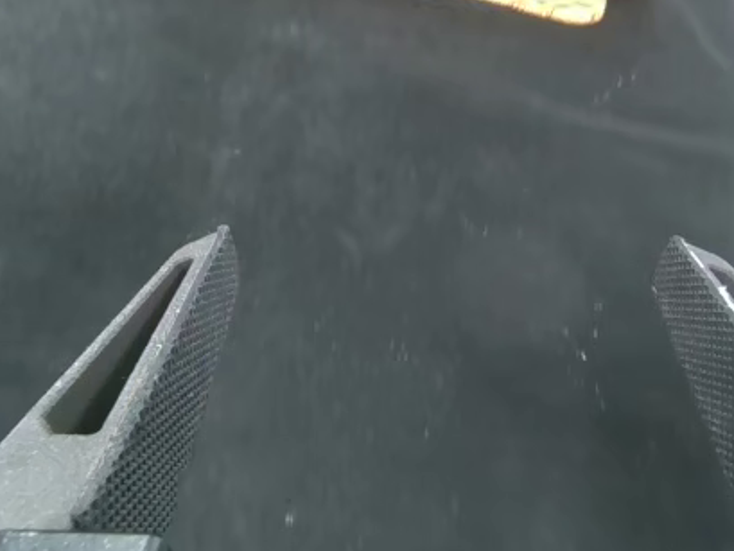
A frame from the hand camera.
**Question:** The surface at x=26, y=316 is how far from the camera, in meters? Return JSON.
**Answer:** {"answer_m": 0.290}

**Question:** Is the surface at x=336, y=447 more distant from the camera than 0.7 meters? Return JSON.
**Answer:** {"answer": false}

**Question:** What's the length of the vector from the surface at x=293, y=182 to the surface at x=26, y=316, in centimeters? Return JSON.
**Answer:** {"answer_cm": 15.0}

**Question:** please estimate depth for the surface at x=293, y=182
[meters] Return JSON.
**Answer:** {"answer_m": 0.337}

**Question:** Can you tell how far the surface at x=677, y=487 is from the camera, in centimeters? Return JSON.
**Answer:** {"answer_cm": 28.7}

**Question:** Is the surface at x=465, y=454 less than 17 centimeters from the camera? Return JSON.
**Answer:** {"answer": false}

